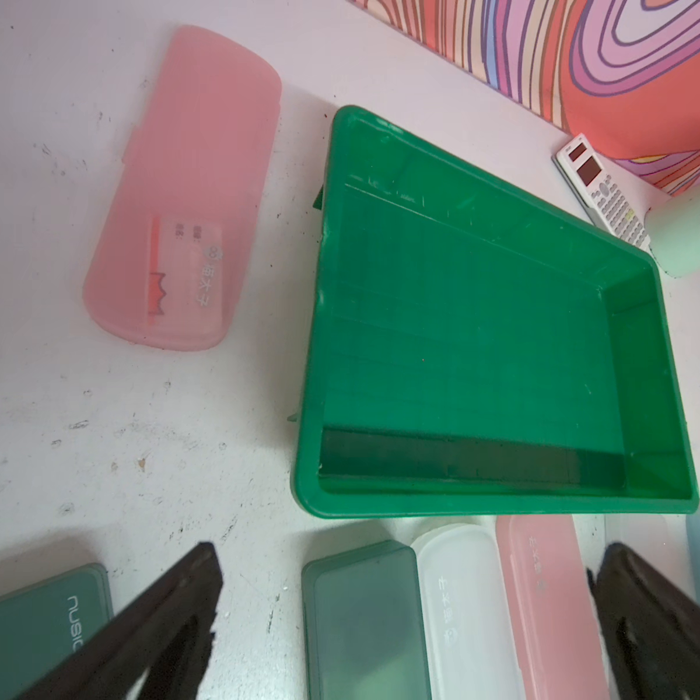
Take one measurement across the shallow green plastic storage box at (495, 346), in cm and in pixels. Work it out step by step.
True size: about 23.8 cm
Endpoints: (495, 178), (495, 513)
Size in the image = 513 - 178 = 335 px
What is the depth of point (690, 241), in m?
0.519
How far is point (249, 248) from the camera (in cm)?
25.6
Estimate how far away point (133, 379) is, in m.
0.219
